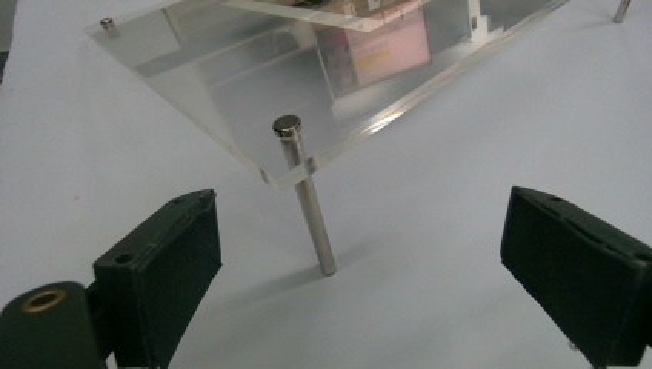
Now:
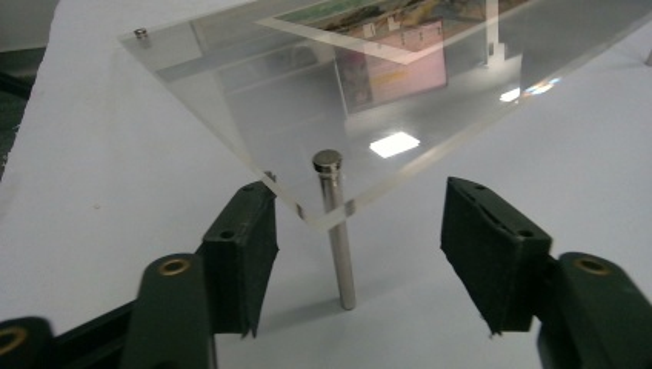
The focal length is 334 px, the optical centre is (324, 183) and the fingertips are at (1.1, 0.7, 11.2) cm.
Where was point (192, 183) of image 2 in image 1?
[173, 169]
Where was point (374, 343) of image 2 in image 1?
[355, 304]
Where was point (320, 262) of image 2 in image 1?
[297, 232]
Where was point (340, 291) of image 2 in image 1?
[319, 257]
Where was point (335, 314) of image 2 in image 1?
[315, 280]
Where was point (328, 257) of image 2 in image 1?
[303, 223]
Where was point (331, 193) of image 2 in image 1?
[294, 156]
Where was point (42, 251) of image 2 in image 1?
[24, 243]
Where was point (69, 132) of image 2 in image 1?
[43, 128]
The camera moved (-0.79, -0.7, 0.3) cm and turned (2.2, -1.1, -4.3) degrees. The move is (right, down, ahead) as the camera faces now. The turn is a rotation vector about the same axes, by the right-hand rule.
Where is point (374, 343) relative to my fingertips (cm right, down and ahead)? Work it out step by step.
Same point in image 1: (355, 304)
Lens distortion: small
Without the rotation = (355, 304) rotated by (-2.2, 1.1, 4.3) degrees = (352, 321)
Parallax in x = 352 − 374 = -22 px
Pixels from centre = 352 − 324 = 28 px
Depth = (focal length × move right − pixels from centre × move ahead) / parallax = (334 × (-0.79) − 28 × 0.3) / (-22) = (-263.86 − 8.4) / (-22) = -272.26 / (-22) = 12.4 cm
Right of the camera = (x − centre x) × depth / focal length = (374 − 324) × 12.4 / 334 = 1.9 cm
Down from the camera = (y − centre y) × depth / focal length = (343 − 183) × 12.4 / 334 = 5.9 cm
From the fingertips = (right, down, depth) − fingertips = (1.9, 5.9, 12.4) − (1.1, 0.7, 11.2) = (0.8, 5.2, 1.2) cm
If I closed now, would that point be between the fingertips? no
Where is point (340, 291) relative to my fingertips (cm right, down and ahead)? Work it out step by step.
Same point in image 1: (319, 257)
Lens distortion: small
Without the rotation = (319, 257) rotated by (-2.2, 1.1, 4.3) degrees = (319, 270)
Parallax in x = 319 − 340 = -21 px
Pixels from centre = 319 − 324 = -5 px
Depth = (focal length × move right − pixels from centre × move ahead) / parallax = (334 × (-0.79) − (-5) × 0.3) / (-21) = (-263.86 − (-1.5)) / (-21) = -262.36 / (-21) = 12.5 cm
Right of the camera = (x − centre x) × depth / focal length = (340 − 324) × 12.5 / 334 = 0.6 cm
Down from the camera = (y − centre y) × depth / focal length = (291 − 183) × 12.5 / 334 = 4.0 cm
From the fingertips = (right, down, depth) − fingertips = (0.6, 4.0, 12.5) − (1.1, 0.7, 11.2) = (-0.5, 3.3, 1.3) cm
If I closed now, would that point be between the fingertips? no
